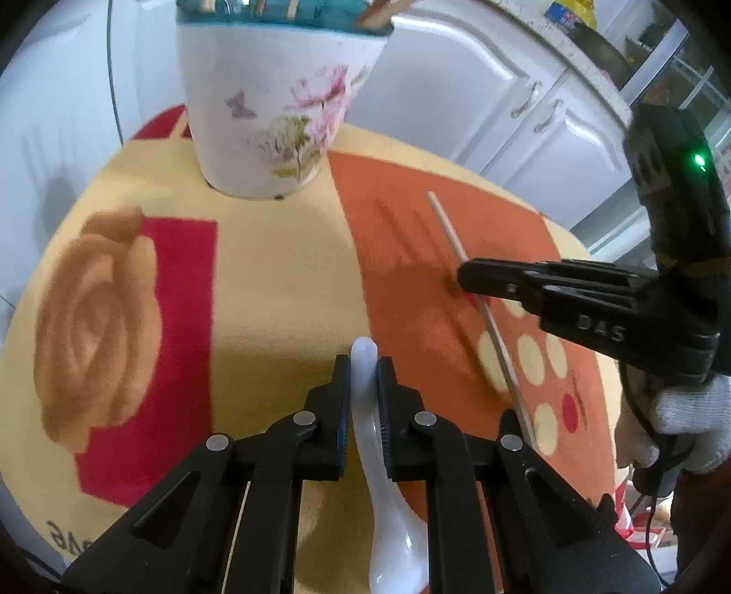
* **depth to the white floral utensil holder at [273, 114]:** 106 millimeters
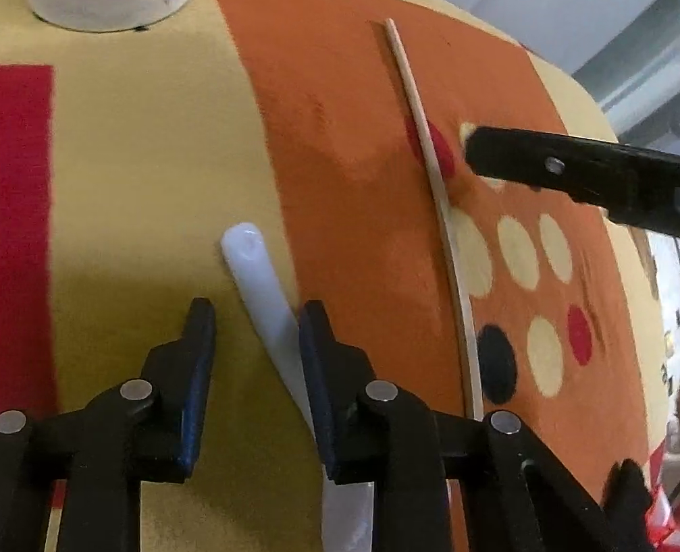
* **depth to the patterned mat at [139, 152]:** 129 millimeters
